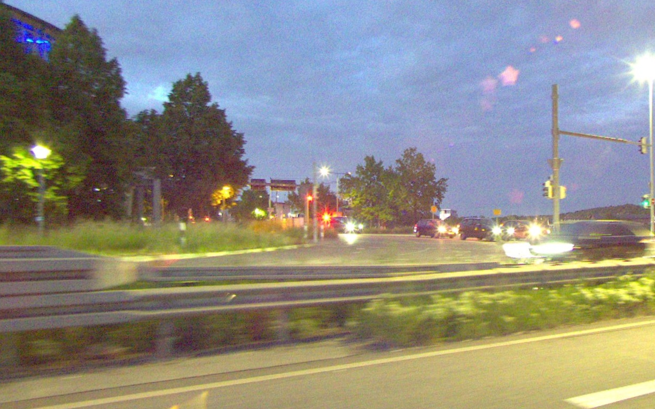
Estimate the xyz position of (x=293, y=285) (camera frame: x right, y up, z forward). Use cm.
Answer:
(-39, -92, 624)

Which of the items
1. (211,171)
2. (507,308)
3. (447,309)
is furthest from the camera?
(211,171)

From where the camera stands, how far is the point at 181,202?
4728cm

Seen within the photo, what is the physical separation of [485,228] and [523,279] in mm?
27487

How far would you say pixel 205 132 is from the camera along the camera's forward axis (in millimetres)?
44708

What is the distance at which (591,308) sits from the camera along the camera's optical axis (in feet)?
25.4

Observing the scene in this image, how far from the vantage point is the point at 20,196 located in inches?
958

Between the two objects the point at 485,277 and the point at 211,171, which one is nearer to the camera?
the point at 485,277

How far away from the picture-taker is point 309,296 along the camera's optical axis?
637 centimetres

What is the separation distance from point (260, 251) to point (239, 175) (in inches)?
960

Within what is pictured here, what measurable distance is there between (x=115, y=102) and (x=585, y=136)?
86.9 feet

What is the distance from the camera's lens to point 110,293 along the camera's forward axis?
608 centimetres

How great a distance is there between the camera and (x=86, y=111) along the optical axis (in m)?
30.6

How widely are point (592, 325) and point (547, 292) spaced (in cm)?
83

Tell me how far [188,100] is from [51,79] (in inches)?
583

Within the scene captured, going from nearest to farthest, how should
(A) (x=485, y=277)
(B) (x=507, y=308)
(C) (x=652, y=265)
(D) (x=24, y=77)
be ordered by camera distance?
(B) (x=507, y=308) → (A) (x=485, y=277) → (C) (x=652, y=265) → (D) (x=24, y=77)

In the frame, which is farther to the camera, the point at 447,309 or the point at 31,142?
the point at 31,142

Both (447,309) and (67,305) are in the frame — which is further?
(447,309)

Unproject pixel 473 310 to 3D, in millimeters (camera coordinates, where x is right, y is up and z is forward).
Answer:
(1923, -1334, 6714)

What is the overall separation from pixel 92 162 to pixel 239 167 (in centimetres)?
1653

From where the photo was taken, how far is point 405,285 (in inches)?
256

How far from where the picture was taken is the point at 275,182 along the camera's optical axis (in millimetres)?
80736

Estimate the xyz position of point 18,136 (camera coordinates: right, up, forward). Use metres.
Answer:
(-13.64, 2.86, 24.90)
